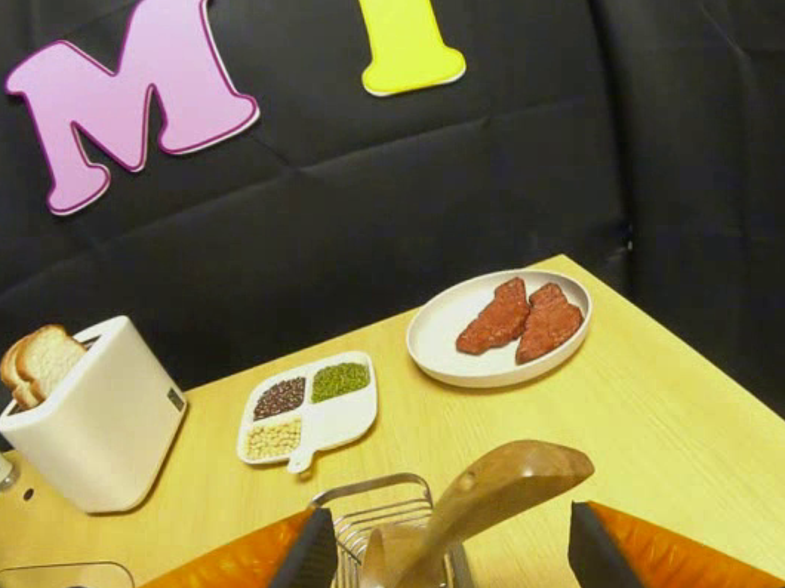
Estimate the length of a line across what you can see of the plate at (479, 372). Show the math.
Actual size: about 20.8 cm
Opposite edges: (409, 352), (591, 306)
Size in pixels = sqrt((591 - 409)^2 + (352 - 306)^2) = 188 px
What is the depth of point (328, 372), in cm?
53.7
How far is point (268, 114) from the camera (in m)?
0.595
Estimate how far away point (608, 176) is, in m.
0.841
